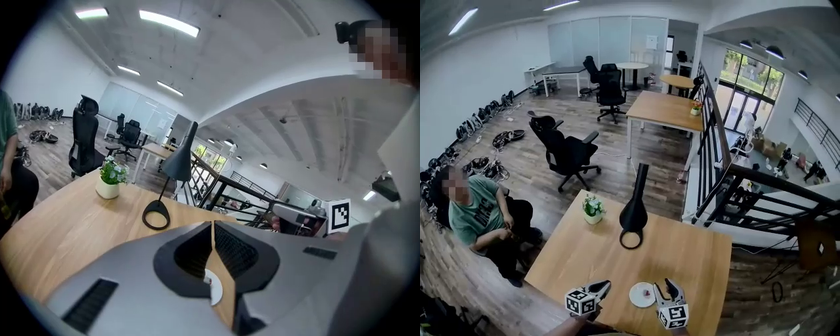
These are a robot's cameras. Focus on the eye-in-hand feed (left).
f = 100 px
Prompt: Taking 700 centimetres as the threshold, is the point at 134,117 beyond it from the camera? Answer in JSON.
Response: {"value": false}

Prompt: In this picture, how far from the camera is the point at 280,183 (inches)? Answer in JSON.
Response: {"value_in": 203.2}

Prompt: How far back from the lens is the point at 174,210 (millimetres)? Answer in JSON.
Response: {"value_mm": 589}

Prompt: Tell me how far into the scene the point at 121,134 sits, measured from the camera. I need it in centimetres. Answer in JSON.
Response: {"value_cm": 232.5}

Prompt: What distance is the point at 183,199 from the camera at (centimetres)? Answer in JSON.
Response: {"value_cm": 192.4}

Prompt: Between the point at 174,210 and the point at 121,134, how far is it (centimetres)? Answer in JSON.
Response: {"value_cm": 319.5}

